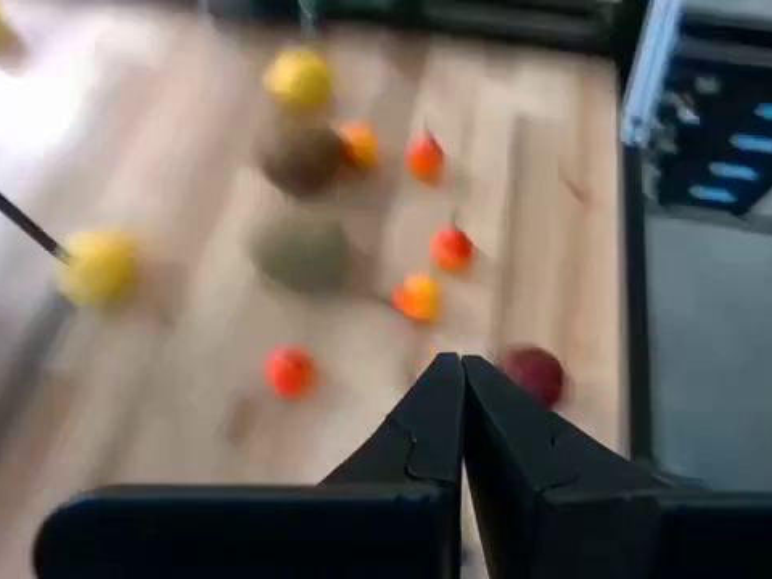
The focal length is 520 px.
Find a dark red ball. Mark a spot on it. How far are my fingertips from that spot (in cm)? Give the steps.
Where the fingertips would meet: pixel (455, 384), depth ~ 11.0 cm
Dark red ball: pixel (537, 373), depth ~ 32.2 cm
Ahead = object depth - fingertip depth = 32.2 - 11.0 = 21.2 cm
Right of the fingertips ~ 7.1 cm
Down from the fingertips ~ 3.1 cm
Distance = sqrt(ahead**2 + right**2 + down**2) = sqrt(21.2**2 + 7.1**2 + 3.1**2) = 22.6 cm
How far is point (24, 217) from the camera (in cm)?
33.1
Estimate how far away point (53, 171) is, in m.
0.43
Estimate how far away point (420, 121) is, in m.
0.47
